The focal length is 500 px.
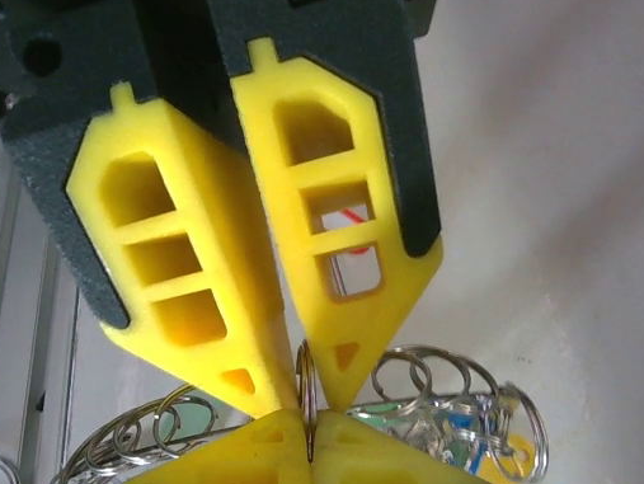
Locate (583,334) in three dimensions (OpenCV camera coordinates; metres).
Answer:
(0.133, 0.047, 0.257)

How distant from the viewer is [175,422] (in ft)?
0.749

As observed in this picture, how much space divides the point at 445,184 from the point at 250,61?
242 millimetres

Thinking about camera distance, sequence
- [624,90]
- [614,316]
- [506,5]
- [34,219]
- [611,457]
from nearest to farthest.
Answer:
[611,457]
[614,316]
[34,219]
[624,90]
[506,5]

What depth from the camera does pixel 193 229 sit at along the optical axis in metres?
0.080

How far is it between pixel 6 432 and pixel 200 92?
224 mm

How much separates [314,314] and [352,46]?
4.2cm

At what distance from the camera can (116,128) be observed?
2.99 inches

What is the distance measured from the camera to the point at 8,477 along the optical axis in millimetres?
222

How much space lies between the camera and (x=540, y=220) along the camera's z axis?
28.8 cm

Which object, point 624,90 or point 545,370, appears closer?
point 545,370

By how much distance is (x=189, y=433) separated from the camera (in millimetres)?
232

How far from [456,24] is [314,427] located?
0.349m

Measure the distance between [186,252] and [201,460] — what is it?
0.131 feet

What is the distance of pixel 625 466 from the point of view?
0.747 ft

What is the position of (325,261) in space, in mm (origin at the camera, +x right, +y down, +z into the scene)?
(1, 3, 86)

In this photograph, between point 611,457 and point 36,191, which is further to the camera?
point 611,457

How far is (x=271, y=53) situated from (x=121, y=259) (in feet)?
0.134

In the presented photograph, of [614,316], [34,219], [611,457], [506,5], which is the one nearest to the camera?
[611,457]

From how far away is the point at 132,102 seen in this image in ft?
0.247

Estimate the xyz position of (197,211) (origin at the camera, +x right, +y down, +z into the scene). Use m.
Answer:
(-0.020, -0.005, 0.080)

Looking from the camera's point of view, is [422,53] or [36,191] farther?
[422,53]

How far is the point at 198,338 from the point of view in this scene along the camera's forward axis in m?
0.090
